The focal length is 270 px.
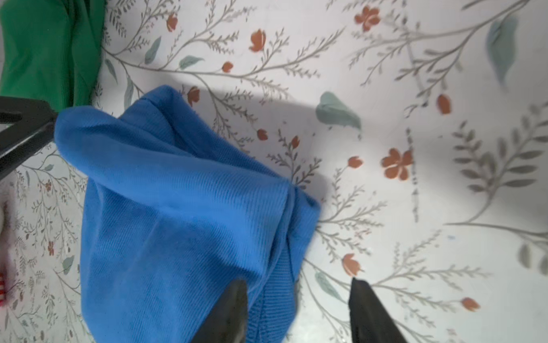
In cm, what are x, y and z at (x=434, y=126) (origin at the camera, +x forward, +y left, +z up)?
(12.9, -8.2, 2.2)

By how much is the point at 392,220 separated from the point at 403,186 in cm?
1.8

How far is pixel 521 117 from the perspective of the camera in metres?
0.110

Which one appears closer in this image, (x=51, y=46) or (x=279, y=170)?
(x=279, y=170)

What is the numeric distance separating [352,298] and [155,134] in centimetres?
18.5

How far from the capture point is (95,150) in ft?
0.629

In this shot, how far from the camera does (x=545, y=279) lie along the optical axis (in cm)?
10.9

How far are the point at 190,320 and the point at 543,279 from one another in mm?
169

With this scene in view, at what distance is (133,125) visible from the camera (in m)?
0.214

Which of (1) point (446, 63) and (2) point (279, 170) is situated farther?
(2) point (279, 170)

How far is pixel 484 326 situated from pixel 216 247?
0.454ft

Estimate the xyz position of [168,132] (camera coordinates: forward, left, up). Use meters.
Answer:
(0.224, 0.084, 0.031)

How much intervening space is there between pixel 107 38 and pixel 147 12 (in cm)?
7.5

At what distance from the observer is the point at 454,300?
12.9 cm

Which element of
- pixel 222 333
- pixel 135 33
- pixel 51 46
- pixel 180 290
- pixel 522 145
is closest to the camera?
pixel 222 333

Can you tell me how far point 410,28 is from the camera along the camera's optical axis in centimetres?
13.3

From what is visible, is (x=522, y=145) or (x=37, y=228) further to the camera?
(x=37, y=228)

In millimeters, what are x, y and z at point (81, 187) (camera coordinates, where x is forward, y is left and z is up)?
(342, 223, -15)

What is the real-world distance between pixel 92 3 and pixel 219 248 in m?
0.307

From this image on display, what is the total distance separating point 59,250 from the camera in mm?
371

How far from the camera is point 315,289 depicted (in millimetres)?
172

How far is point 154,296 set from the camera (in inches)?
6.98

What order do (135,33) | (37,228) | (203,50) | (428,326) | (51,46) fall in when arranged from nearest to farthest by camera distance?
(428,326)
(203,50)
(135,33)
(51,46)
(37,228)
